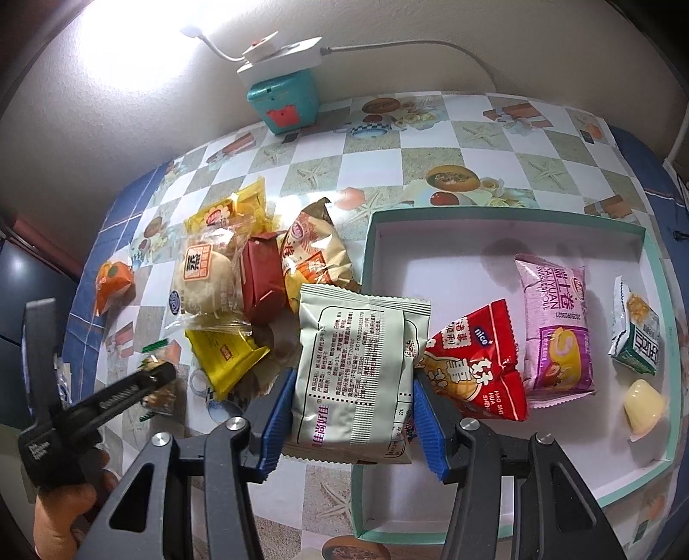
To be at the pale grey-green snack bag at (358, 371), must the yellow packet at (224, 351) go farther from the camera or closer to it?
closer
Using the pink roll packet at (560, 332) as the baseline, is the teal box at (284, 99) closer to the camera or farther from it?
farther
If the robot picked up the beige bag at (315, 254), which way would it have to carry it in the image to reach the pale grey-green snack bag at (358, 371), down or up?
down
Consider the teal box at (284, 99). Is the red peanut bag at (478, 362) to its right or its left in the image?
right
